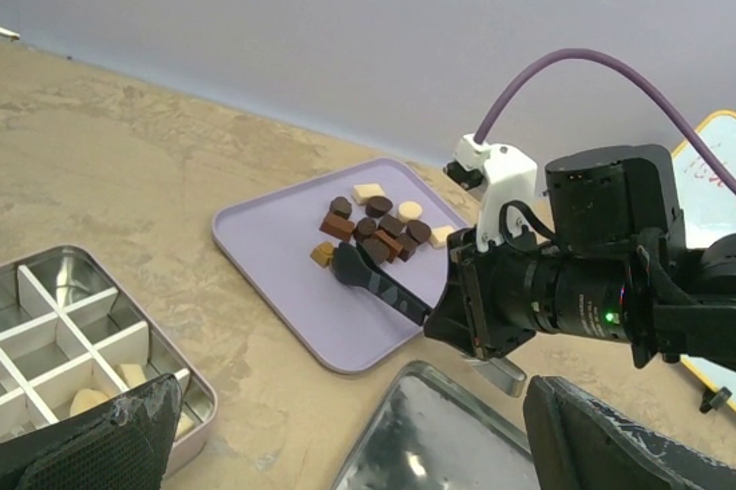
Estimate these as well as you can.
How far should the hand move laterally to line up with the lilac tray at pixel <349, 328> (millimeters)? 36 millimetres left
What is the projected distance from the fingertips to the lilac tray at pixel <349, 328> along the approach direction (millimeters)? Around 271 millimetres
